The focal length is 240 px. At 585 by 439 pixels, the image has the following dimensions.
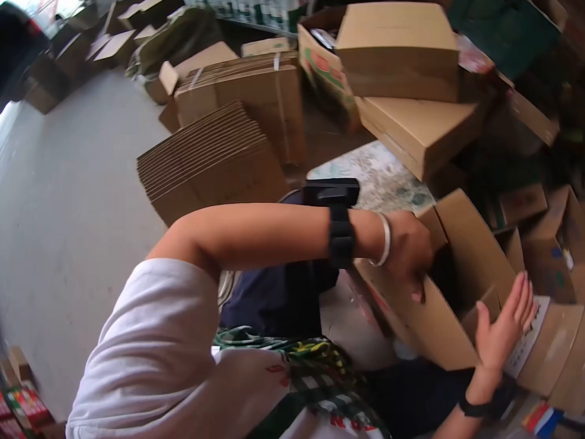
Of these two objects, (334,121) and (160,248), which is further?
(334,121)

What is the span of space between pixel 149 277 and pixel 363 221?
0.709 feet

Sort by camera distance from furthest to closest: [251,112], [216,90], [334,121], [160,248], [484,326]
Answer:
[334,121], [251,112], [216,90], [484,326], [160,248]

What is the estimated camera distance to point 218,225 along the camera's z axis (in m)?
0.237

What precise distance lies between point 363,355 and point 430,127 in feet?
2.436

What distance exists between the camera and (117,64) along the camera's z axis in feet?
3.619

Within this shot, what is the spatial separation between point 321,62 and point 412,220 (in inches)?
24.71

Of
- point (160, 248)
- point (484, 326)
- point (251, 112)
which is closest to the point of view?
point (160, 248)

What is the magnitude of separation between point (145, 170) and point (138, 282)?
631 millimetres

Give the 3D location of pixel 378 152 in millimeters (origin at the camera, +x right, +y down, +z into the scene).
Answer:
(241, -188, 642)

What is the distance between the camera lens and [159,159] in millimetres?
676

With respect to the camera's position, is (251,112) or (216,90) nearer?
(216,90)

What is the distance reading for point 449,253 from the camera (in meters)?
0.371

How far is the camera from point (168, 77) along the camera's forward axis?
758 mm

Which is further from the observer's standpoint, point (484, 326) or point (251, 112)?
point (251, 112)

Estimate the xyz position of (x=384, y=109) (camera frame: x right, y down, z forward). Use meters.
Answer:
(0.212, -0.254, 0.497)

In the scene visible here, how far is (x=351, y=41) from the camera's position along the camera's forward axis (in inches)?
15.97

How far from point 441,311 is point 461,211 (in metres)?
0.146

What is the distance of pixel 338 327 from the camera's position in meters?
0.769

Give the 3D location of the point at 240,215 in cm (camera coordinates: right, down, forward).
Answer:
(-5.3, -0.4, 24.4)

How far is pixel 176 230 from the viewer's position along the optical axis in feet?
0.766

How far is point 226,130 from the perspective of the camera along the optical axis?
674 millimetres

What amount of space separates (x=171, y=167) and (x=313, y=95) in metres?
0.572
